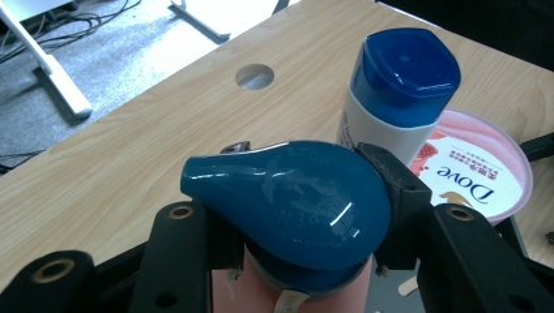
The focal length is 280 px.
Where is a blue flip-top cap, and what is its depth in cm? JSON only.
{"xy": [404, 82], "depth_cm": 10.7}
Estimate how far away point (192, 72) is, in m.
0.374
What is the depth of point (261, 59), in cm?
38.1
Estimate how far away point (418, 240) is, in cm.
7.8
